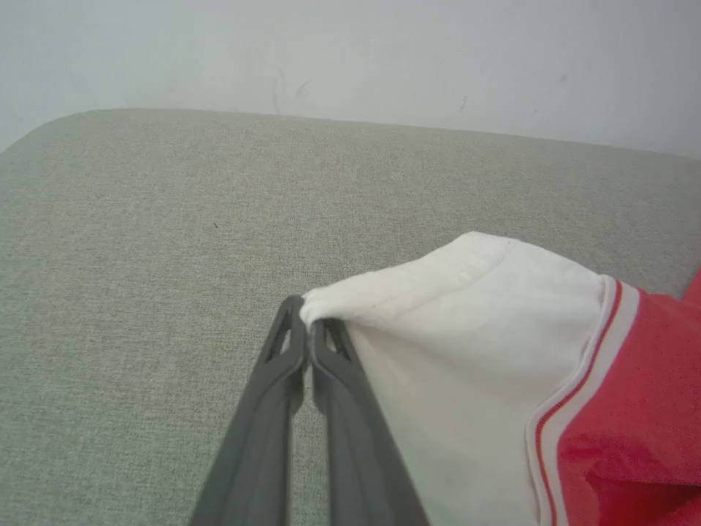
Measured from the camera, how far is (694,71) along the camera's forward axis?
49.1 cm

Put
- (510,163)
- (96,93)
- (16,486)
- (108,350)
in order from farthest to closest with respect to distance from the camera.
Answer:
(96,93)
(510,163)
(108,350)
(16,486)

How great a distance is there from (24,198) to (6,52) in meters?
0.343

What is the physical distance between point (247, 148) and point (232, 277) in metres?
0.163

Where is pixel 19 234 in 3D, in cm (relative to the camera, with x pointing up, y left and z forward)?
(1.8, 21.3, 20.8)

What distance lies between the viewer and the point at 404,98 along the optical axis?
1.620 feet

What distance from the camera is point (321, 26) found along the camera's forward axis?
16.48 inches

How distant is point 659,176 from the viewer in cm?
32.6

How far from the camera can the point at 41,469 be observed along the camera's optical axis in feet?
0.426

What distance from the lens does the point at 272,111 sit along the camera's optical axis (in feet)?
1.616

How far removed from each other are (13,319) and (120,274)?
55 millimetres

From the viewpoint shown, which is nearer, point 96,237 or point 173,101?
point 96,237

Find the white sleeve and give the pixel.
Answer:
(475, 351)

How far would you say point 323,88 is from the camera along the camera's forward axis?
18.70 inches

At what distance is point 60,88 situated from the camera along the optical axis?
0.441 metres

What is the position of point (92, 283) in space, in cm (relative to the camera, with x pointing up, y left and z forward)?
(-1.1, 14.4, 18.8)

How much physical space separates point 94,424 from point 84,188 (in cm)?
18.5

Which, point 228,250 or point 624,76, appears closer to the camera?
point 228,250
